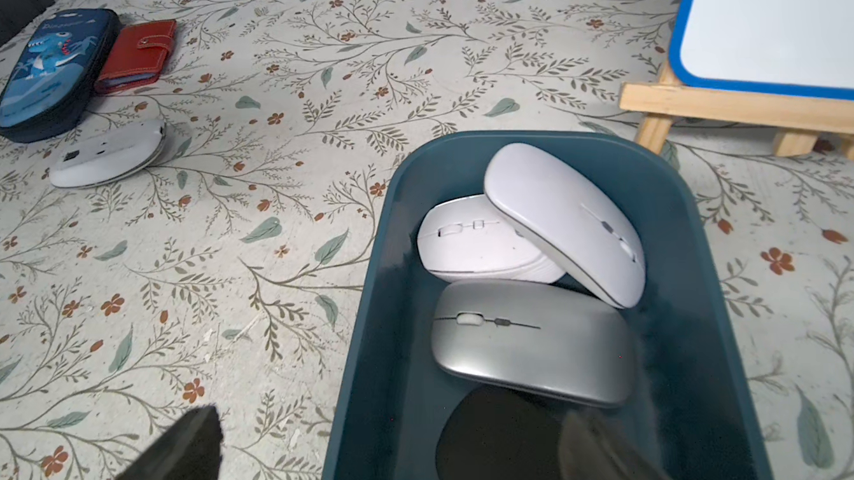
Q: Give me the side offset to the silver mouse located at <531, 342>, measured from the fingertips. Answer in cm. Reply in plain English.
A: Roughly 7.2 cm to the right for the silver mouse located at <531, 342>.
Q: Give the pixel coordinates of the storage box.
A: <531, 139>
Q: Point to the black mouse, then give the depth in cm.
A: <503, 461>, 21.1 cm
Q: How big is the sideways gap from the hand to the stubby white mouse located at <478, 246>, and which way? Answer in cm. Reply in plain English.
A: Roughly 5.0 cm to the right for the stubby white mouse located at <478, 246>.
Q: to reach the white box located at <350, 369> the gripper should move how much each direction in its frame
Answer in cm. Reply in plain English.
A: There isn't a white box in this view.
